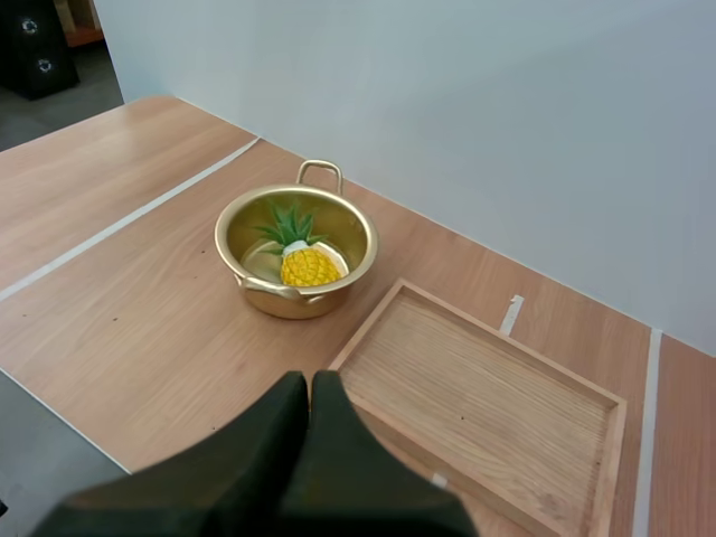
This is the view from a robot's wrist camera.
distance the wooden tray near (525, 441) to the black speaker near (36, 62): 241.9 cm
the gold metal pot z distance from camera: 50.1 cm
